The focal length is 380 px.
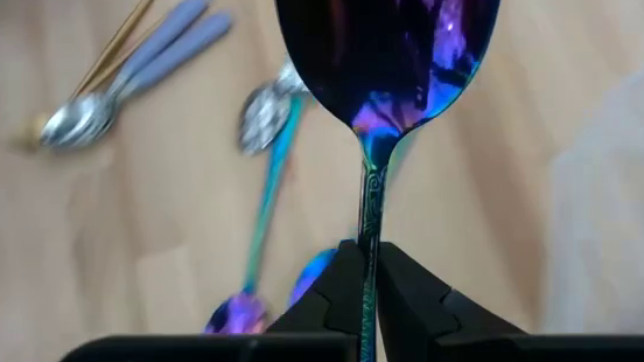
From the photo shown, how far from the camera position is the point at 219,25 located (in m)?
0.299

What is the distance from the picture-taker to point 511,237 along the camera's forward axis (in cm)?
22.9

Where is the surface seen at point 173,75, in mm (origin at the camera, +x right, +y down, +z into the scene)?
(-118, -84, 306)

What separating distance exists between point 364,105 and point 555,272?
0.660 ft

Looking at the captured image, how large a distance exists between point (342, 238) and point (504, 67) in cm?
15.9

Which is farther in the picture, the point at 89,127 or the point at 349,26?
the point at 89,127

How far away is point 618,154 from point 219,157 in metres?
0.267

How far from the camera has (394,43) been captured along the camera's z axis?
0.269 ft

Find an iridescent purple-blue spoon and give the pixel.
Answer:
(387, 36)

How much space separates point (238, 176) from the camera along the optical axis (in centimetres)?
27.9

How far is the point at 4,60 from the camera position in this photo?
13.80 inches

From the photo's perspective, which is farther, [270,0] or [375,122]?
[270,0]

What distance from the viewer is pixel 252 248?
26.7 centimetres

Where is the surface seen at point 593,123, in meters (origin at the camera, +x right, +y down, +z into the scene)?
(0.172, -0.037, 0.229)

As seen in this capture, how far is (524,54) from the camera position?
24.7cm

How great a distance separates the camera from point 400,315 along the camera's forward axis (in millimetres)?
79

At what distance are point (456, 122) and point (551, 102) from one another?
0.199ft

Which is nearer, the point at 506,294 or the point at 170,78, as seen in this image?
the point at 506,294
